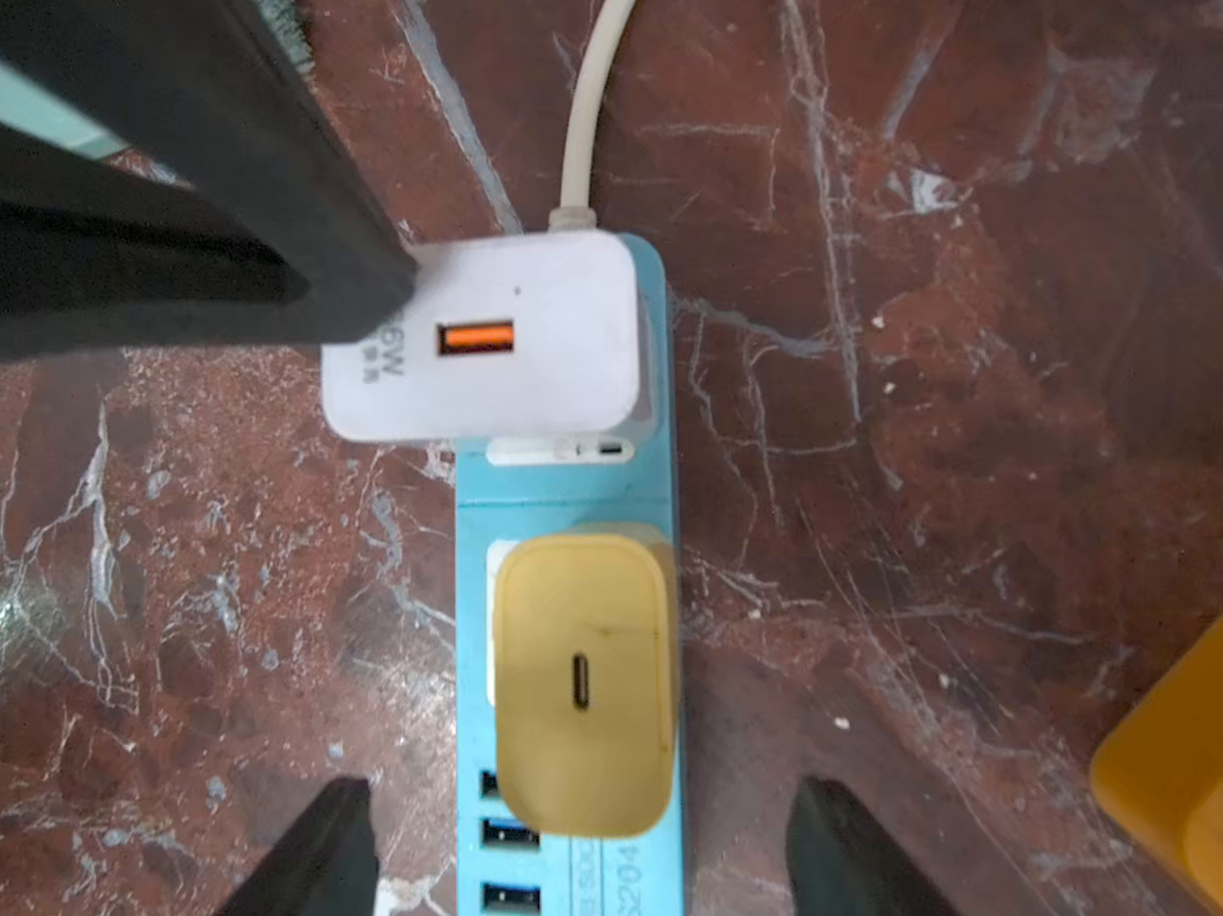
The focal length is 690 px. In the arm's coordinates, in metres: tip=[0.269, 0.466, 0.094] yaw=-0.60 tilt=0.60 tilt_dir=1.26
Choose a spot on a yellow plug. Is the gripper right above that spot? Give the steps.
Yellow plug: pixel (585, 590)
Spot straight below the gripper: (597, 779)
Offset right in the image ≈ -0.002 m
Offset up in the image ≈ 0.025 m
Image right, in the arm's axes = (cos(yaw), sin(yaw)) = (cos(-0.60), sin(-0.60)) = (0.825, -0.565)
Image up, in the arm's axes = (-sin(yaw), cos(yaw)) = (0.565, 0.825)
Move = offset right * image right + offset up * image up = -0.002 * (0.825, -0.565) + 0.025 * (0.565, 0.825) = (0.012, 0.022) m
New position = tip + move = (0.269, 0.466) + (0.012, 0.022) = (0.281, 0.488) m
Distance to move = sqrt(0.012^2 + 0.022^2) = 0.025 m
Lined up (within 0.02 m)? 0.025 >= 0.02, so no
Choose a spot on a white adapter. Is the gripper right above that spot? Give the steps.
White adapter: pixel (511, 346)
Spot straight below the gripper: (597, 779)
Offset right in the image ≈ -0.011 m
Offset up in the image ≈ 0.060 m
Image right, in the arm's axes = (cos(yaw), sin(yaw)) = (cos(-0.60), sin(-0.60)) = (0.825, -0.565)
Image up, in the arm's axes = (-sin(yaw), cos(yaw)) = (0.565, 0.825)
Move = offset right * image right + offset up * image up = -0.011 * (0.825, -0.565) + 0.060 * (0.565, 0.825) = (0.025, 0.056) m
New position = tip + move = (0.269, 0.466) + (0.025, 0.056) = (0.294, 0.522) m
Distance to move = sqrt(0.025^2 + 0.056^2) = 0.061 m
Lined up (within 0.02 m)? 0.061 >= 0.02, so no
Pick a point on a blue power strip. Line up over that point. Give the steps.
Blue power strip: pixel (572, 910)
Spot straight below the gripper: (597, 779)
Offset right in the image ≈ -0.012 m
Offset up in the image ≈ -0.041 m
Image right, in the arm's axes = (cos(yaw), sin(yaw)) = (cos(-0.60), sin(-0.60)) = (0.825, -0.565)
Image up, in the arm's axes = (-sin(yaw), cos(yaw)) = (0.565, 0.825)
Move = offset right * image right + offset up * image up = -0.012 * (0.825, -0.565) + (-0.041) * (0.565, 0.825) = (-0.033, -0.027) m
New position = tip + move = (0.269, 0.466) + (-0.033, -0.027) = (0.236, 0.439) m
Distance to move = sqrt((-0.033)^2 + (-0.027)^2) = 0.043 m
Lined up already (within 0.02 m)? 0.043 >= 0.02, so no
